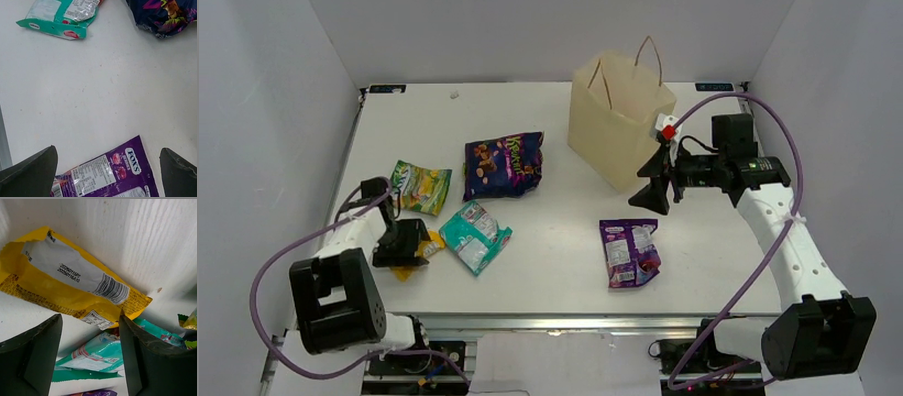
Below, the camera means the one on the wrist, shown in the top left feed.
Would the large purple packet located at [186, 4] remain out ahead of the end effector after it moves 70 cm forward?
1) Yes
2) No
2
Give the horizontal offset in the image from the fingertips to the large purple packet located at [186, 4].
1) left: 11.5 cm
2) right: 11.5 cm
2
